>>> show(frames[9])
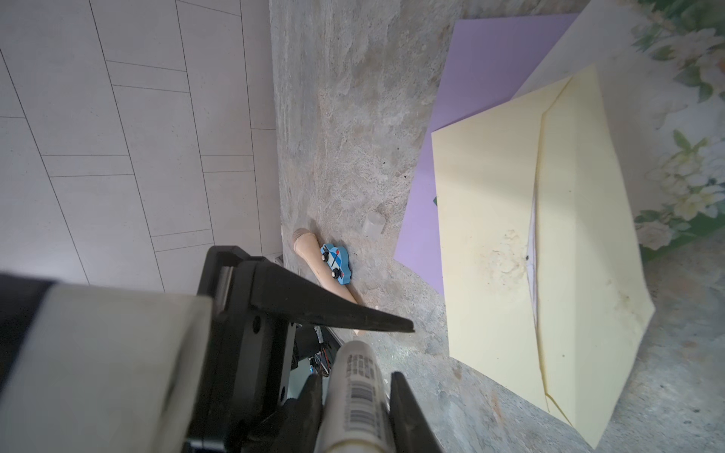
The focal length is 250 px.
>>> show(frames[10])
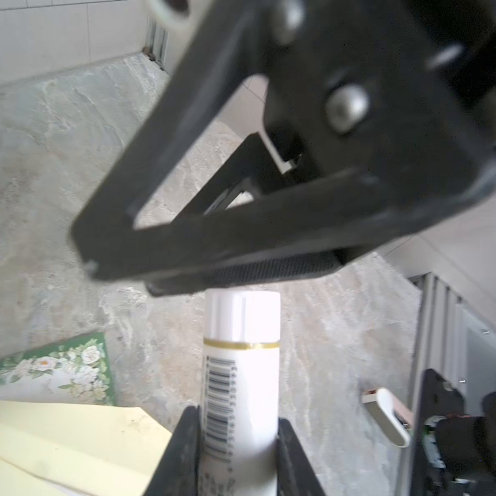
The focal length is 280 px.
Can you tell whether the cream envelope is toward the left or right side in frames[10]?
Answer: Left
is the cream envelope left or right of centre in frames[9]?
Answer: Right
